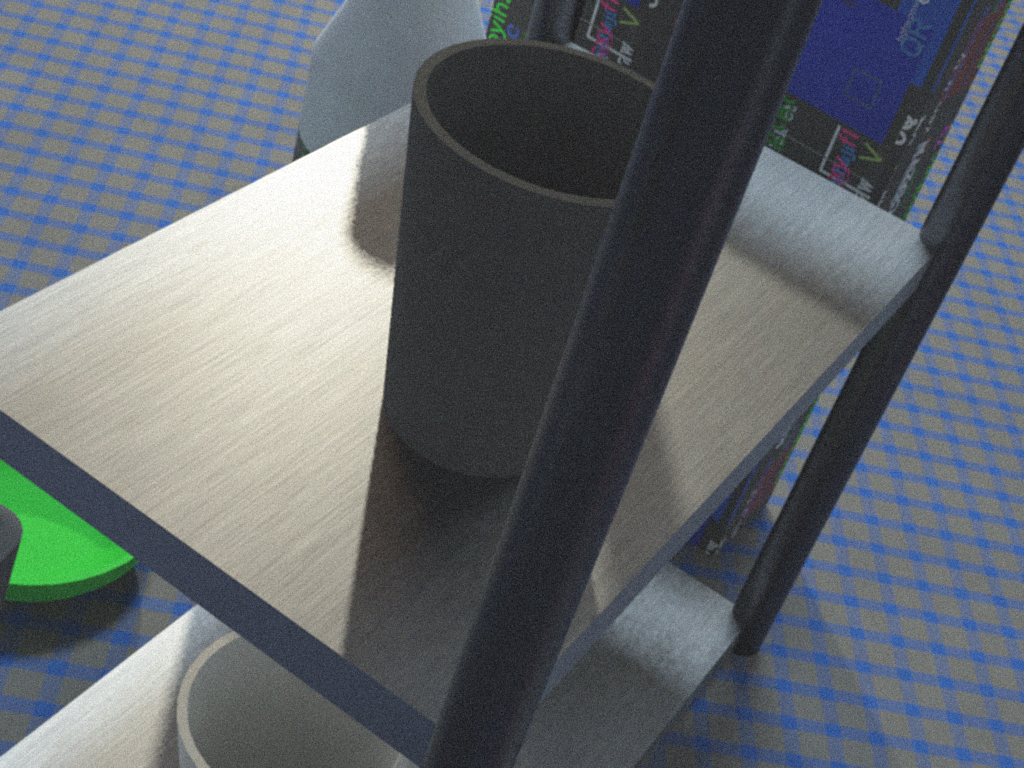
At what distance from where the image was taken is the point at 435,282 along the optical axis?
0.368 m

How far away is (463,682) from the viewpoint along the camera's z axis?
12.42 inches

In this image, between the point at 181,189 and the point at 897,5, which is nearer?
the point at 897,5

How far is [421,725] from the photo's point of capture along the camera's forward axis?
34.3 cm

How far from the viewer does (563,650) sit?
14.40 inches

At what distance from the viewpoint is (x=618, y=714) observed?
0.625 meters

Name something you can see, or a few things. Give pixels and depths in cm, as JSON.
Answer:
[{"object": "cup", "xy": [499, 239], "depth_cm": 34.8}]

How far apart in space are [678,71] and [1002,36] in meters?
1.181

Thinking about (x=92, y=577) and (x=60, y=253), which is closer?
(x=92, y=577)

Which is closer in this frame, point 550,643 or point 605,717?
point 550,643

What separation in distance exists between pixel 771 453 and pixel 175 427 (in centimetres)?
37.9

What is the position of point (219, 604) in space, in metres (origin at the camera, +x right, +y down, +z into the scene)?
(-0.069, 0.052, 0.366)

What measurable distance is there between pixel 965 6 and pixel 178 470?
0.338 metres

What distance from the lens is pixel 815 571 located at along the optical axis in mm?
744

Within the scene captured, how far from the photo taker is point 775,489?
0.783 meters

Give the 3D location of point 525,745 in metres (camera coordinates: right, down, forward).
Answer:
(0.005, 0.140, 0.602)

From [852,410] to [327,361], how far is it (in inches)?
9.98

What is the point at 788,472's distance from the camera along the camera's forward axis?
796 mm
